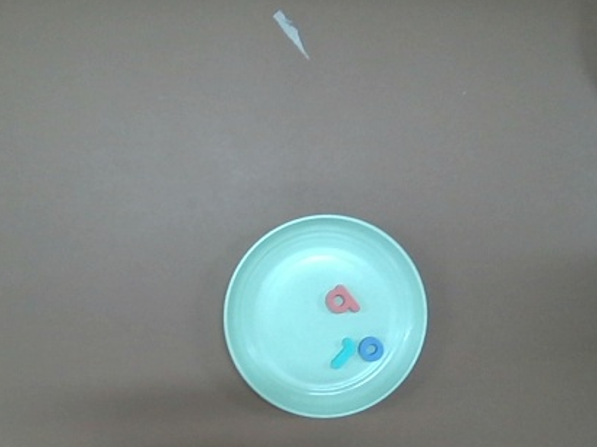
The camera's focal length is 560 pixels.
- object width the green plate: 197 millimetres
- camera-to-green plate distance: 561 millimetres
